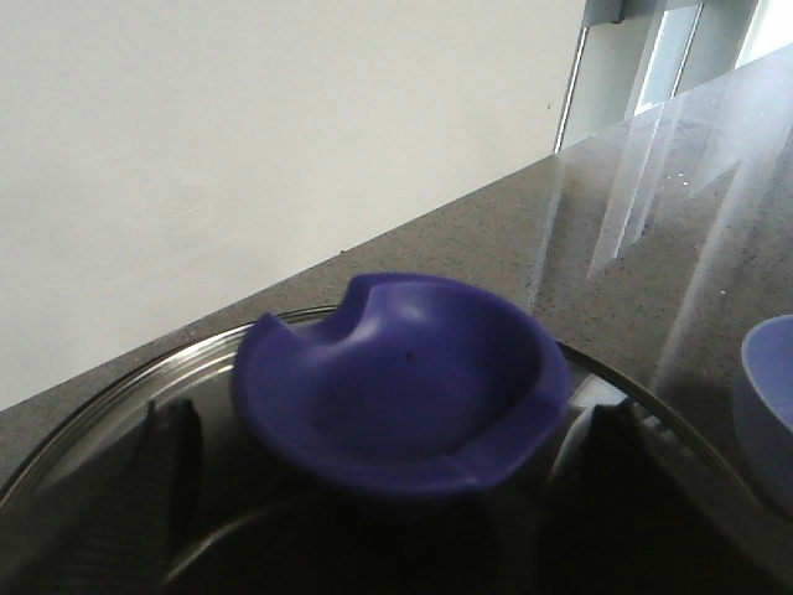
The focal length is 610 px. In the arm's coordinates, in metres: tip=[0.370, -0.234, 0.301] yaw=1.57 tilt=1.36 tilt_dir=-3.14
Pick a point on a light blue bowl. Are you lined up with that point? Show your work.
Light blue bowl: at (756, 420)
Where the gripper would land, going straight down: (395, 446)
Error right in the image ≈ 0.183 m
Error up in the image ≈ 0.137 m
Image right, in the arm's axes = (cos(yaw), sin(yaw)) = (cos(1.57), sin(1.57)) = (0.001, 1.000)
Image up, in the arm's axes = (-sin(yaw), cos(yaw)) = (-1.000, 0.001)
Move = error right × image right + error up × image up = 0.183 × (0.001, 1.000) + 0.137 × (-1.000, 0.001) = (-0.137, 0.183) m
Target = tip + move = (0.370, -0.234) + (-0.137, 0.183) = (0.233, -0.051) m
Length of the move = √((-0.137)² + 0.183²) = 0.229 m
Lined up (within 0.02 m)? 0.229 ≥ 0.02, so no
